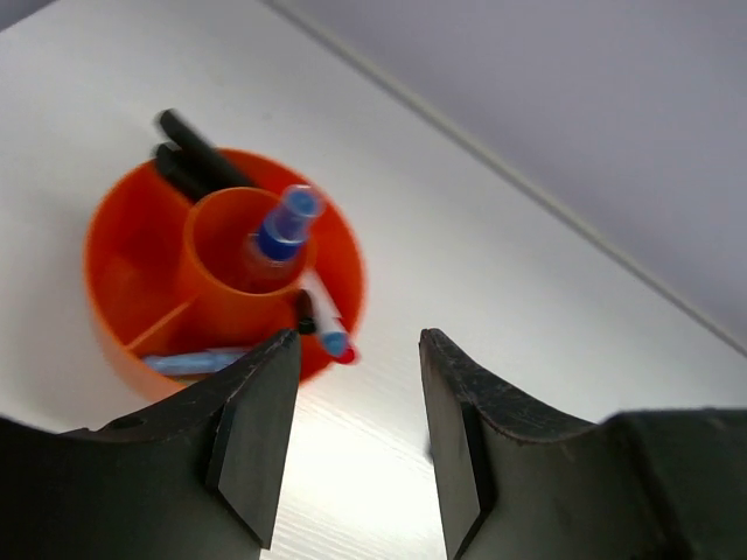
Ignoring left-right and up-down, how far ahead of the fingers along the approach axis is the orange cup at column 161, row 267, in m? It's 0.121 metres.
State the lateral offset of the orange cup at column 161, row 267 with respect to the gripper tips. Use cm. 13.8 centimetres left or so.
